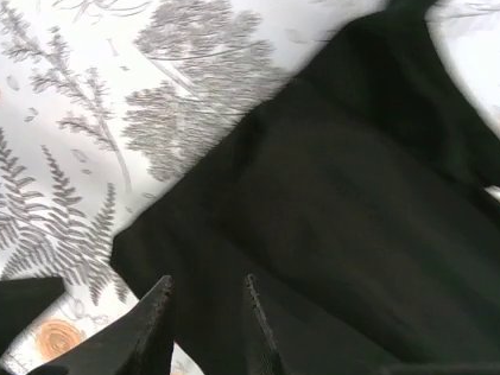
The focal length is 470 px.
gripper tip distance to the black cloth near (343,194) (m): 0.07
